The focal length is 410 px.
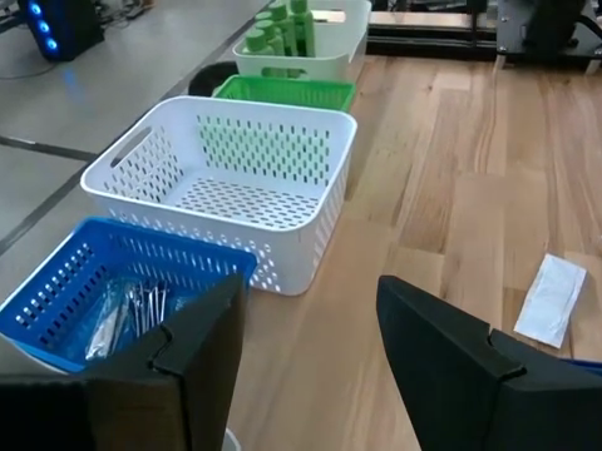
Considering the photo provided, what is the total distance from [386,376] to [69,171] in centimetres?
211.1

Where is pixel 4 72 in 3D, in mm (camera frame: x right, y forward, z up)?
(-2216, 2888, 1149)

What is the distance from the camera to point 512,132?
0.46m

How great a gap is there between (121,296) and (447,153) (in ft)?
1.15

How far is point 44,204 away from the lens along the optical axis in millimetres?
1783

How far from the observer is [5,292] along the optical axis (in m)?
1.43

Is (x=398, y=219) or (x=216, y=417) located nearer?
(x=216, y=417)

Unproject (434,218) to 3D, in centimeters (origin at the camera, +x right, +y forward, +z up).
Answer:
(12.0, 37.3, 0.6)

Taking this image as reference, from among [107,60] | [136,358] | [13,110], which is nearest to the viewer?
[136,358]

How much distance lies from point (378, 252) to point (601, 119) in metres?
0.32

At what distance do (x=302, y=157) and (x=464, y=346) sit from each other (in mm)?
328

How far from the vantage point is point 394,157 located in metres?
0.44

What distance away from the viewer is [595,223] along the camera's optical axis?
35.5 centimetres

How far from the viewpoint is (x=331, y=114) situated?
0.35 metres

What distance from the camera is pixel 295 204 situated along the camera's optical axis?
1.289 ft

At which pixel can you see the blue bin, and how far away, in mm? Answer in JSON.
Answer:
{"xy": [114, 301], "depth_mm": 320}

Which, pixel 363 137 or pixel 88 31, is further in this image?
pixel 88 31

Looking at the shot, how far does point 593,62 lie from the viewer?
20.74 inches
